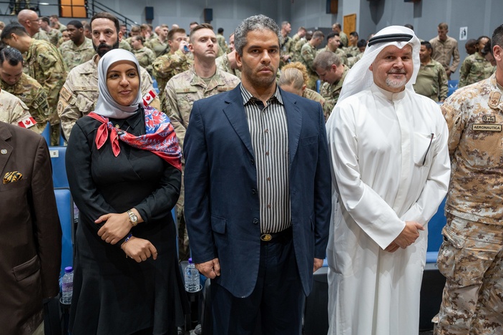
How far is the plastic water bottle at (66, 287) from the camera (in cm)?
220.3
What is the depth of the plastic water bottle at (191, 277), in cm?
233.6
